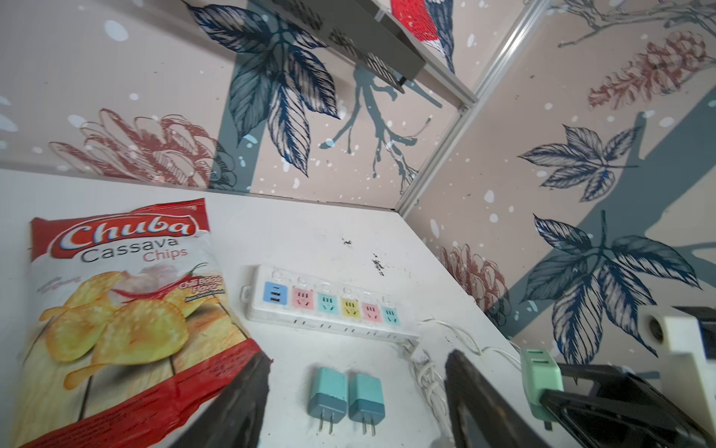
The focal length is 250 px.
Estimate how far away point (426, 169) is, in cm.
89.9
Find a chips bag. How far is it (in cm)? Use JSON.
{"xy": [138, 346], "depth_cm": 23.6}
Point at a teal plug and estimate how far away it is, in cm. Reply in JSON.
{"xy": [329, 386], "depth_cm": 31.1}
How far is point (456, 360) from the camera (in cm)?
8.6
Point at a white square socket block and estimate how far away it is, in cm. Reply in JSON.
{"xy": [294, 299], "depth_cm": 37.8}
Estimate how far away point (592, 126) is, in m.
0.571
